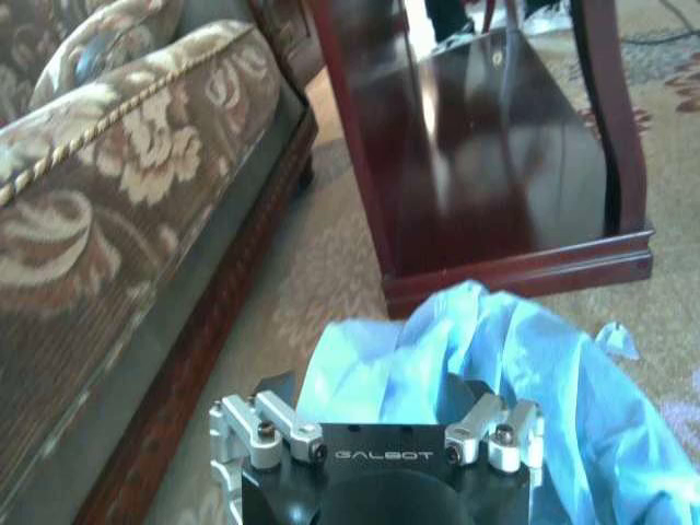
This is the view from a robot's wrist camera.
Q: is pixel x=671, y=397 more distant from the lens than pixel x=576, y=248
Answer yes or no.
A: No.
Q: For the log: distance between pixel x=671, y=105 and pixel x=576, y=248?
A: 0.557 metres.
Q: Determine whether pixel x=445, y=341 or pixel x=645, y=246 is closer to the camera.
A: Pixel x=445, y=341.
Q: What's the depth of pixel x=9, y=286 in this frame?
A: 0.355 metres.
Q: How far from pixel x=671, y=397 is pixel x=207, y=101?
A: 0.814 metres.
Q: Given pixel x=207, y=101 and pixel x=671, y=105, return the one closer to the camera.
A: Pixel x=207, y=101.
